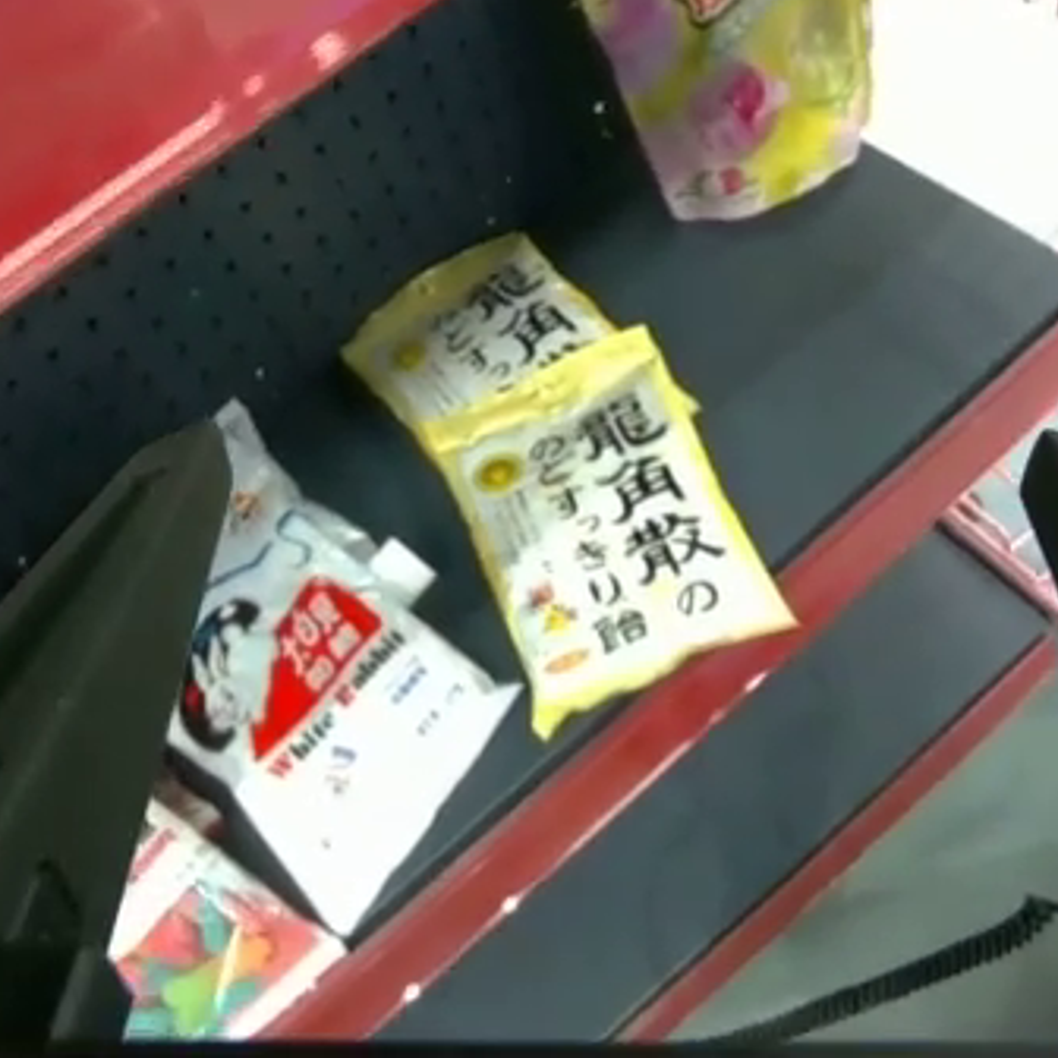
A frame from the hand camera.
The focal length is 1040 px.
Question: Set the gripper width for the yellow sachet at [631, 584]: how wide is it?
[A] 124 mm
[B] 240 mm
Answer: A

